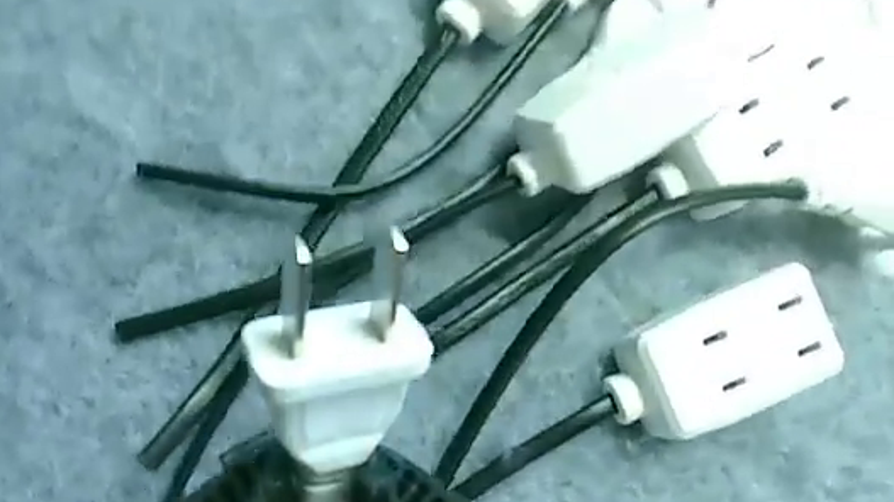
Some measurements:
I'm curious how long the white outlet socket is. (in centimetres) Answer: 4.9
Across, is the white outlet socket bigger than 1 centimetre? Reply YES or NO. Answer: YES
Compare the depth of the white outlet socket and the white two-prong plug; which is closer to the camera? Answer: white two-prong plug
